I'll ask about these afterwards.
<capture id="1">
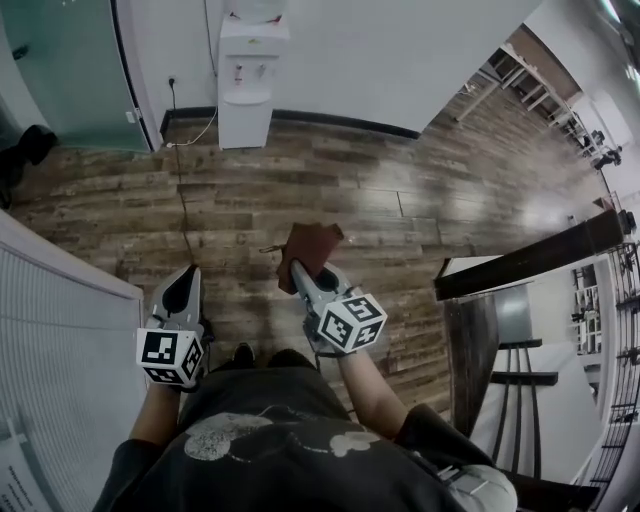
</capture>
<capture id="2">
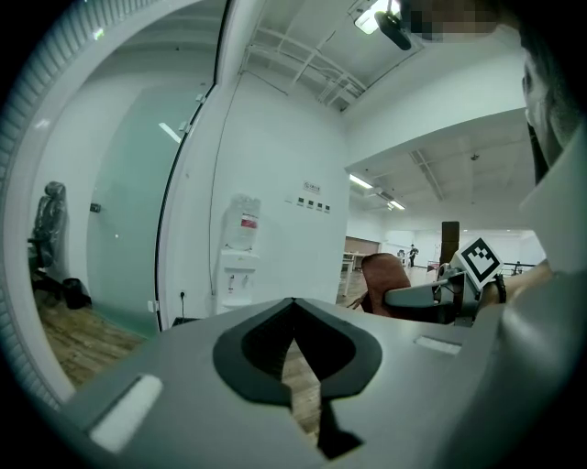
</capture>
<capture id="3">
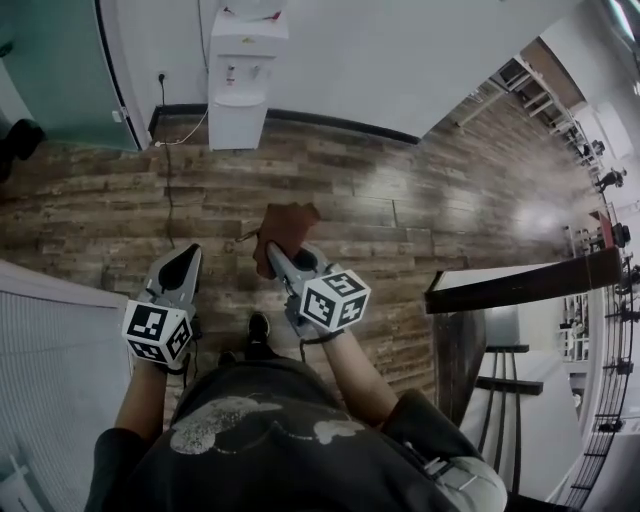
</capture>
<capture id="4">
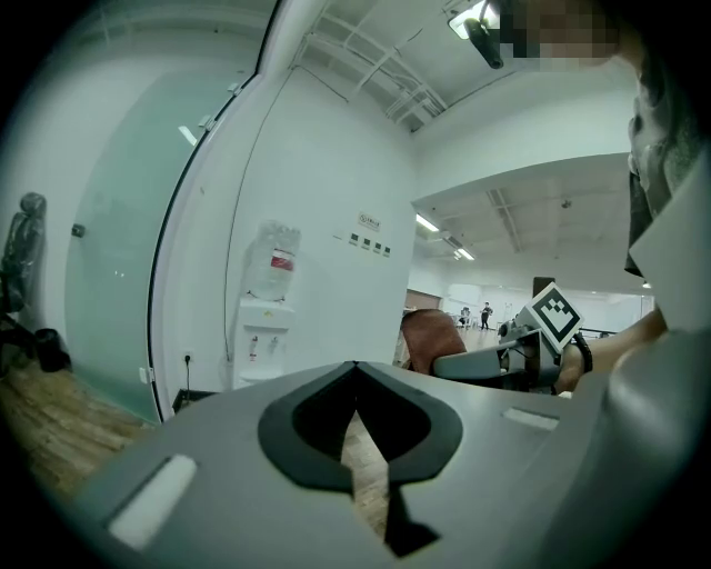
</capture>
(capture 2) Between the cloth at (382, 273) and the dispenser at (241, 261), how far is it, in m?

0.94 meters

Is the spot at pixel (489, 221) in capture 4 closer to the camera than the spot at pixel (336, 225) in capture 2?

no

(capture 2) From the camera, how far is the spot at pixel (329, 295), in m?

1.76 meters

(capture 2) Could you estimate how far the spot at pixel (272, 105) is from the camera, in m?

1.30 meters

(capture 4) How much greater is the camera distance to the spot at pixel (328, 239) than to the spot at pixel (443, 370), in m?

1.09 meters

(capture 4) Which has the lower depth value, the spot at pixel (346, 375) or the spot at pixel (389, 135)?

the spot at pixel (346, 375)

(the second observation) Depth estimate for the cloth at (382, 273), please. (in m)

0.21 meters

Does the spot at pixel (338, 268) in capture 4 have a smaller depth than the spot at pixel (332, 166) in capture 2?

yes

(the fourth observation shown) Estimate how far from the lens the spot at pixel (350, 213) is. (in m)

1.34 meters

